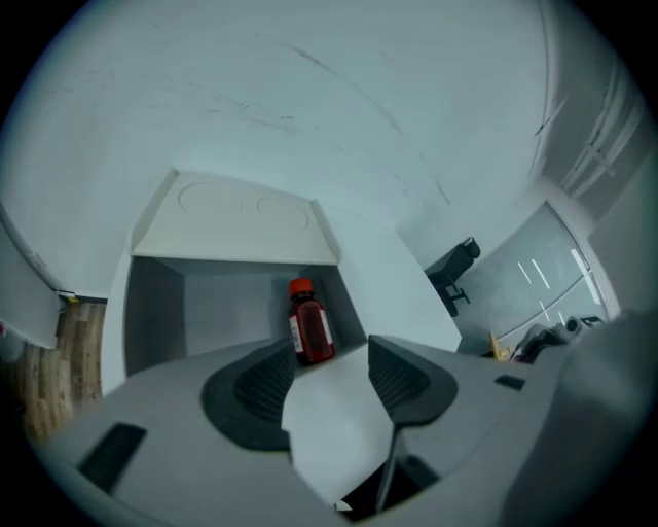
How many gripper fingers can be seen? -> Two fingers
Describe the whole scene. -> A gripper with dark ribbed fingers is over a white surface, facing an open white box with a reddish-brown bottle in it. A white wall rises behind the box. A dark chair and a glass panel are off to the right, and part of a wooden floor shows on the left.
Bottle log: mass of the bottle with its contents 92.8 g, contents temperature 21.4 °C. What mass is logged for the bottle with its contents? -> 92.8 g
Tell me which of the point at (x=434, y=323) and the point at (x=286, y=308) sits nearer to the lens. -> point at (x=286, y=308)
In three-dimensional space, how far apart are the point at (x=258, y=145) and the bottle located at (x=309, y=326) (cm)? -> 33.7
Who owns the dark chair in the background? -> I can't tell from the photo who owns it.
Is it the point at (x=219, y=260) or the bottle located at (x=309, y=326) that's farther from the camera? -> bottle located at (x=309, y=326)
